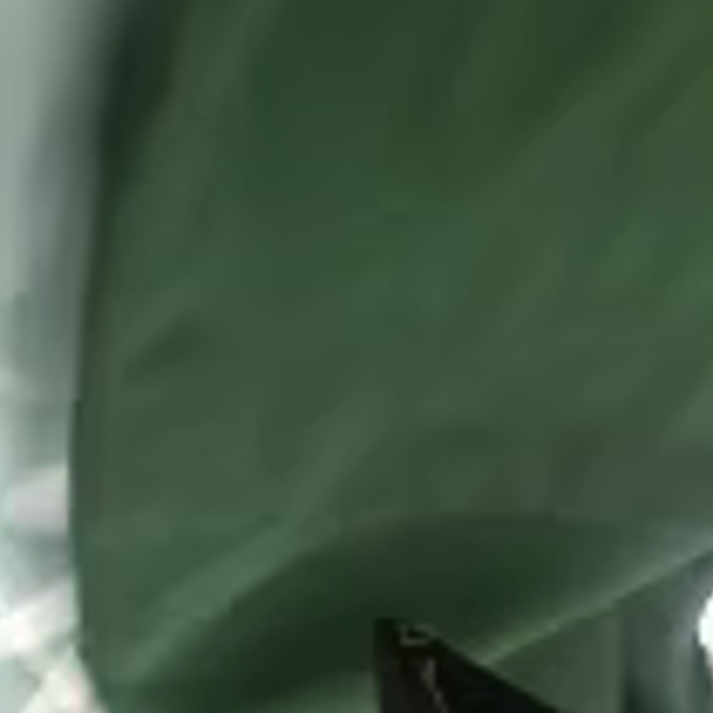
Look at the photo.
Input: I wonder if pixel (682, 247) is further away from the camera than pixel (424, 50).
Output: yes
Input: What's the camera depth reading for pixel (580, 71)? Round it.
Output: Roughly 10 inches from the viewpoint.
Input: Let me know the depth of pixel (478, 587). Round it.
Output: Pixel (478, 587) sits about 12 inches away.
